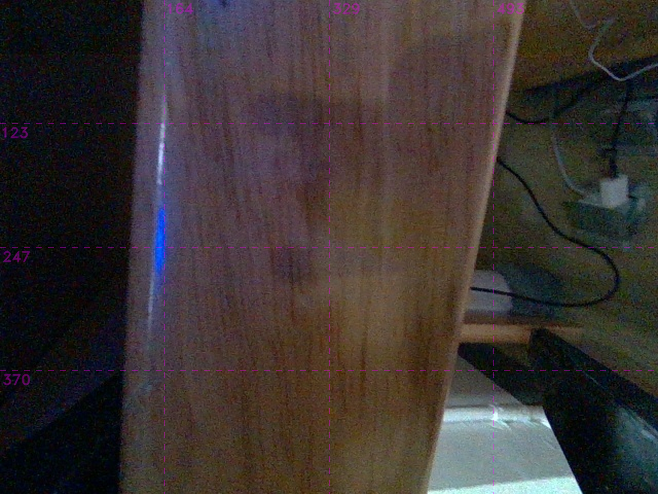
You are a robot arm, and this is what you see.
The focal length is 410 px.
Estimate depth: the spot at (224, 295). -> From the viewpoint of this photo, the spot at (224, 295) is 2.5 inches away.
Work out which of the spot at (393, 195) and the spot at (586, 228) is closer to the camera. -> Between the spot at (586, 228) and the spot at (393, 195), the nearer to the camera turns out to be the spot at (393, 195).
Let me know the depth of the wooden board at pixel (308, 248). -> Measured from the camera, the wooden board at pixel (308, 248) is 2.5 inches away.
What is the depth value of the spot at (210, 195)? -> The spot at (210, 195) lies at roughly 2.4 inches from the camera.
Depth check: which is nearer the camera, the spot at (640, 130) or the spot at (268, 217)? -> In the depth comparison of the spot at (640, 130) and the spot at (268, 217), the closer one is the spot at (268, 217).
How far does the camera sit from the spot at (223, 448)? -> The depth at the spot at (223, 448) is 2.6 inches.
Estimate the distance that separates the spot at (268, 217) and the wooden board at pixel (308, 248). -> The actual distance between the spot at (268, 217) and the wooden board at pixel (308, 248) is close to 0.3 inches.
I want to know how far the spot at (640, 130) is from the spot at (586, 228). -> The Euclidean distance from the spot at (640, 130) to the spot at (586, 228) measures 6.3 inches.
